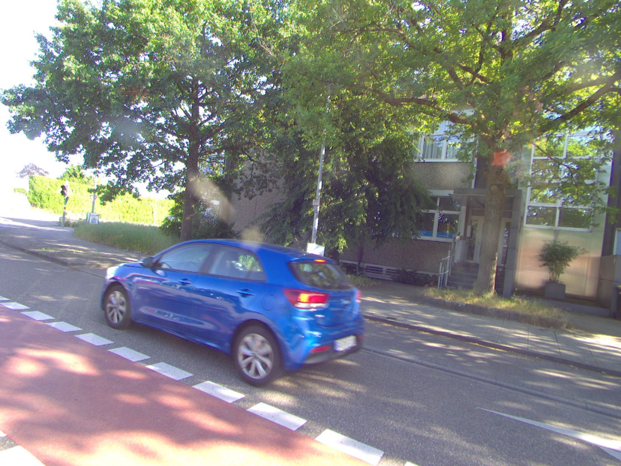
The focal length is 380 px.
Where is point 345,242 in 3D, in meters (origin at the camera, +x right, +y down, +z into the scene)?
(1.22, 0.32, 13.45)

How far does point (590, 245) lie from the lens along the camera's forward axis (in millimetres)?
15915

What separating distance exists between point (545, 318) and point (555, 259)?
6506 millimetres

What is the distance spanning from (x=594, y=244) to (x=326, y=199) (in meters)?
11.1

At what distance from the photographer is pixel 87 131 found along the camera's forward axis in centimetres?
1578

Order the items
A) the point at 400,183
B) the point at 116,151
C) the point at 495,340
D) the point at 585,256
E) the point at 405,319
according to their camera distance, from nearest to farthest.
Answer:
the point at 495,340 → the point at 405,319 → the point at 400,183 → the point at 585,256 → the point at 116,151

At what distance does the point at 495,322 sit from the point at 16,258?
13.4m

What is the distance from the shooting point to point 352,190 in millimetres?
14320

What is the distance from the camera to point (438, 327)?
8.03m

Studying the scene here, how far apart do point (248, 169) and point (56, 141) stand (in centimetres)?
927

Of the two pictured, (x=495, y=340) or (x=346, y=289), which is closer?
(x=346, y=289)

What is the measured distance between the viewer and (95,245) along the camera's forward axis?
647 inches

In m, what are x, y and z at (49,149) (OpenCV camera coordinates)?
(-9.82, -3.03, 14.16)

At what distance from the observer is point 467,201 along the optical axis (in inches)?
730

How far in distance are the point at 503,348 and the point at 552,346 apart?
1138 mm

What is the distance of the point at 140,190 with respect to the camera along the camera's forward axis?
62.7ft

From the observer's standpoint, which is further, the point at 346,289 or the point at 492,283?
the point at 492,283

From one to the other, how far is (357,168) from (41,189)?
63.4 meters

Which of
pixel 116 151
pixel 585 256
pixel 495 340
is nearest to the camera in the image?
pixel 495 340

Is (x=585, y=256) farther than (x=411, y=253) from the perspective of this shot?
No

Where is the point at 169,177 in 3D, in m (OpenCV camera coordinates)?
(-7.68, -2.91, 20.67)

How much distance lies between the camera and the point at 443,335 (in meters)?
7.61

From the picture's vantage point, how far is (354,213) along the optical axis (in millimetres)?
13997
